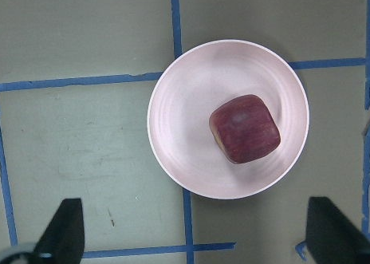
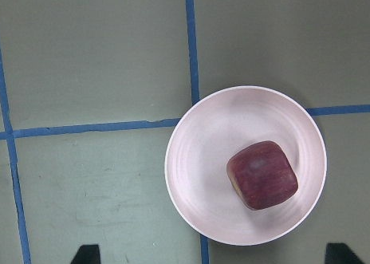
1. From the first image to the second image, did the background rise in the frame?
no
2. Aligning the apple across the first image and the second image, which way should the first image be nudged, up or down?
down
